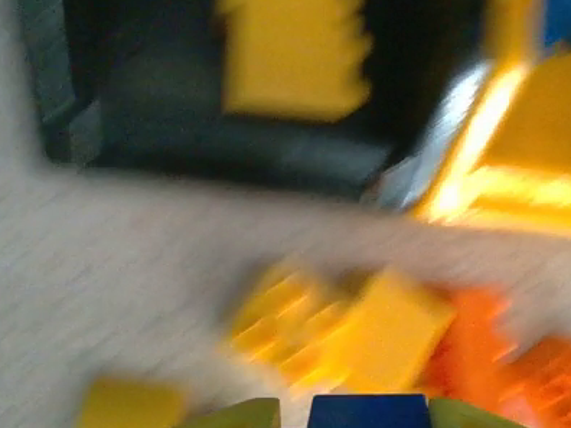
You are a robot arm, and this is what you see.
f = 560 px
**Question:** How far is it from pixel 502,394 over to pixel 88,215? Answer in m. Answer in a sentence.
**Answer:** Taking depth into account, pixel 502,394 and pixel 88,215 are 0.161 m apart.

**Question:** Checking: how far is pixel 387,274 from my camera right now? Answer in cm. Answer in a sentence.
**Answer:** Pixel 387,274 is at a depth of 18.9 cm.

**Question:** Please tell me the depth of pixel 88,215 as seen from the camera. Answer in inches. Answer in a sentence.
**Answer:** The distance from the camera to pixel 88,215 is 8.0 in.

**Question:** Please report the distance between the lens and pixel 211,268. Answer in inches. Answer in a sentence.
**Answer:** Looking through the camera, pixel 211,268 is about 8.3 in away.

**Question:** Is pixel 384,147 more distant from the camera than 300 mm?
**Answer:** no

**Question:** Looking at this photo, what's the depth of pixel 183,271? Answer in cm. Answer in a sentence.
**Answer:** From the viewpoint of this photo, pixel 183,271 is 20.9 cm away.

